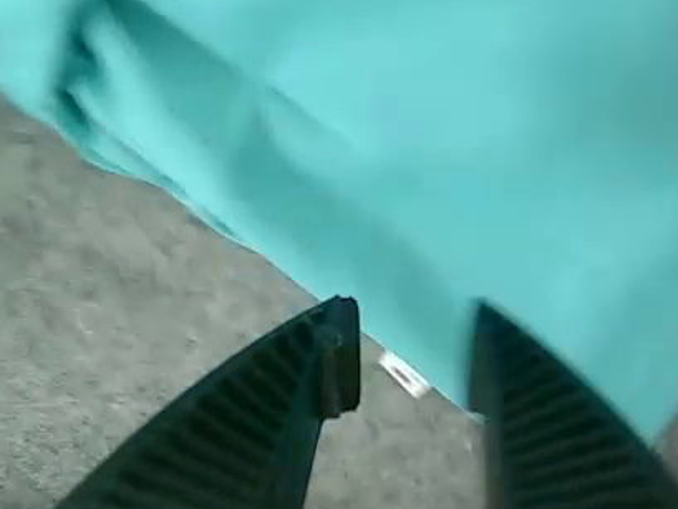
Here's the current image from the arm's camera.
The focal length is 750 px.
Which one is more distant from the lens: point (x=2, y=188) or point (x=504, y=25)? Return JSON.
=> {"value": "point (x=2, y=188)"}
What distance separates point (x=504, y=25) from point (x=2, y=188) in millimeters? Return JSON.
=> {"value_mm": 139}
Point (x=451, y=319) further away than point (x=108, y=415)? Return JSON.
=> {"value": false}
